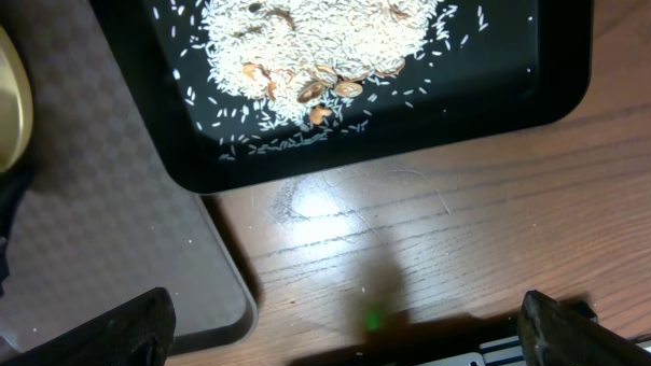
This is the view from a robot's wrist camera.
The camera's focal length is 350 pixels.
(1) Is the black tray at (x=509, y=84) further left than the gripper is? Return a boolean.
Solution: False
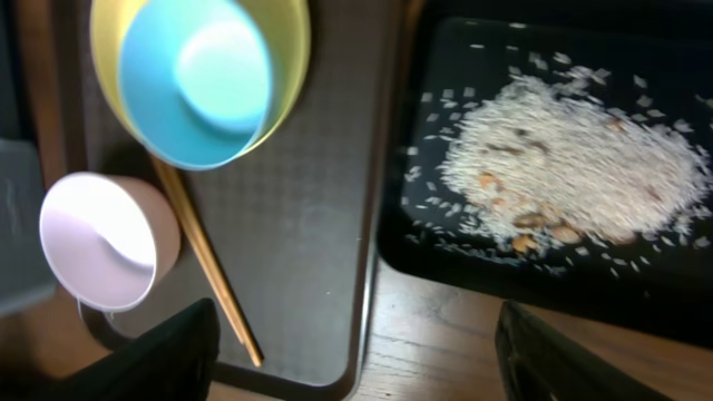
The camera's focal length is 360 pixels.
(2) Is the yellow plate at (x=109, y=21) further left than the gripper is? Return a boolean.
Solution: True
